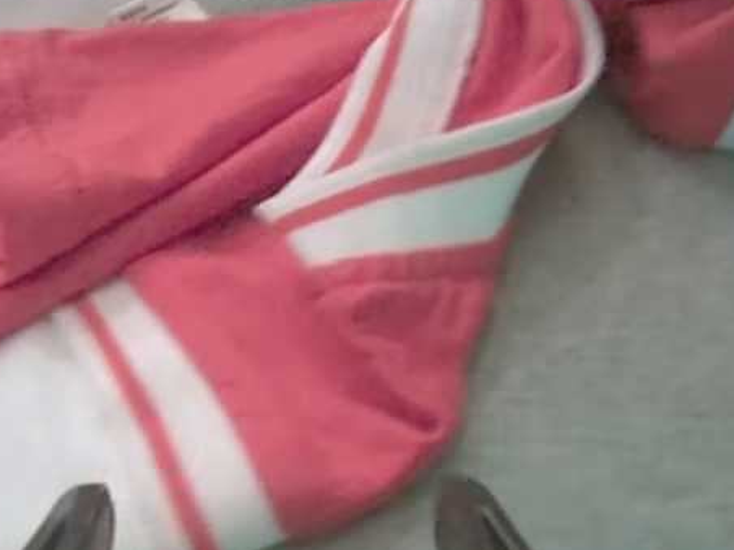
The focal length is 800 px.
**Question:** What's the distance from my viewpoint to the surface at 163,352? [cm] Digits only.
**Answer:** 13.5

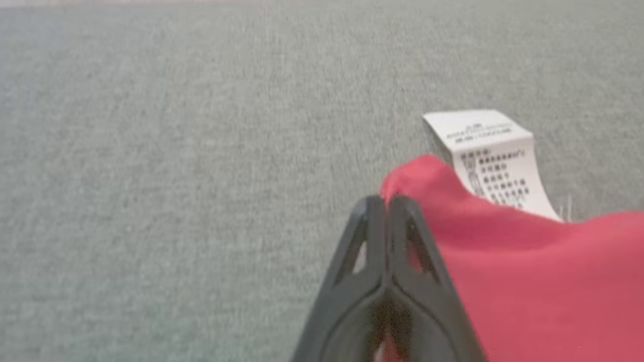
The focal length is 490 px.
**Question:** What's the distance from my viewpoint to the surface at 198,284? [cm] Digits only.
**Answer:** 12.5

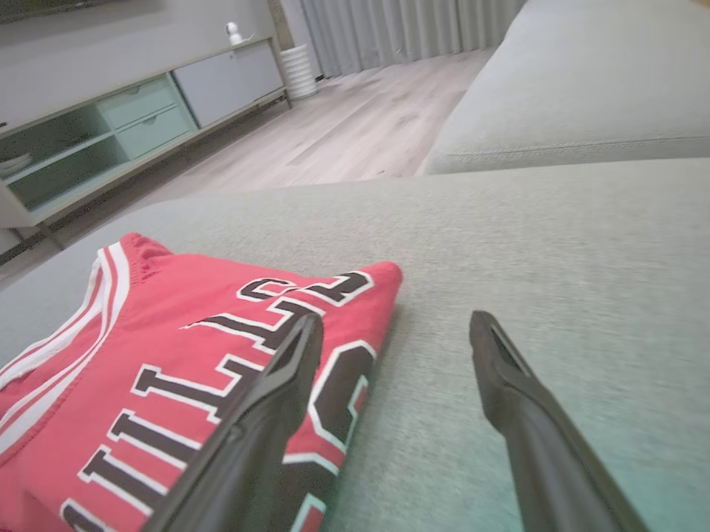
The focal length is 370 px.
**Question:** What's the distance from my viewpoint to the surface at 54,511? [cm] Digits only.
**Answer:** 13.0

